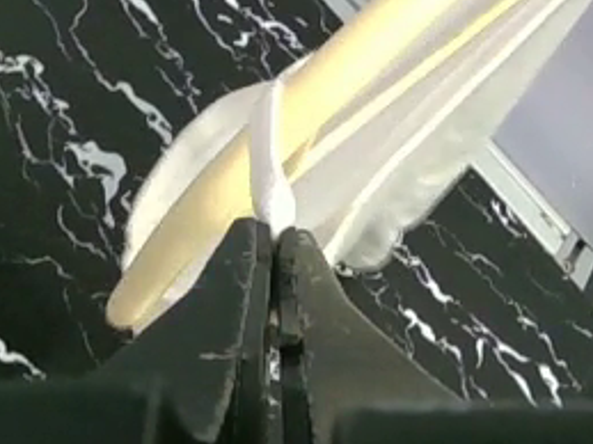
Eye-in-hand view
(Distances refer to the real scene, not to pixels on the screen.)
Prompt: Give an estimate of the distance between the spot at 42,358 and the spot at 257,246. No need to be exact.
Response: 38 cm

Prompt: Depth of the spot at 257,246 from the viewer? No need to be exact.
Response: 14 cm

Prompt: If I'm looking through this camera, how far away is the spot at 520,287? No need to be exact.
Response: 69 cm

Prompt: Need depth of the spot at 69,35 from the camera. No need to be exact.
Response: 57 cm

